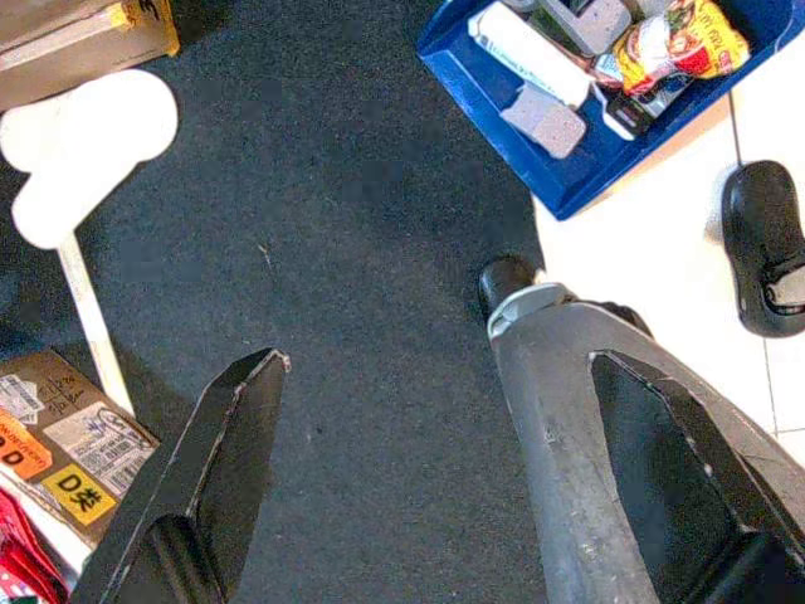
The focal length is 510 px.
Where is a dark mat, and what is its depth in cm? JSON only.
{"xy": [338, 253], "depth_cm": 65.0}
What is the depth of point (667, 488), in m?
0.080
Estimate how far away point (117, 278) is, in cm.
70.8
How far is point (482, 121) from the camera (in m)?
0.593
